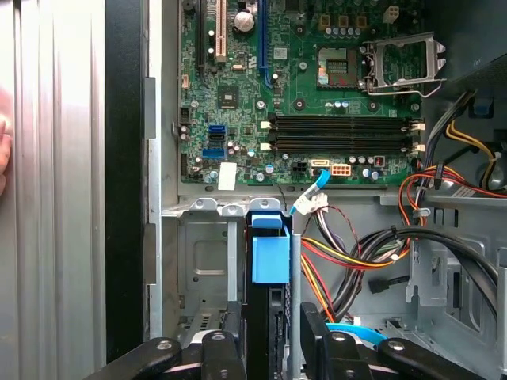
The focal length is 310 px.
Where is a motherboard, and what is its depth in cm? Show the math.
Pixel: (298, 89)
Opposite edges: (180, 92), (421, 92)
Size in pixels = 421 - 180 = 241 px
Physical size ≈ 23.5 cm
Distance from the camera = focal length * physical size / size in pixels = 310 * 23.5 / 241 = 30.2 cm
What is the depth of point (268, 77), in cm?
30.6
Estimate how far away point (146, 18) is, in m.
0.159
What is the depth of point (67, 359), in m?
0.331
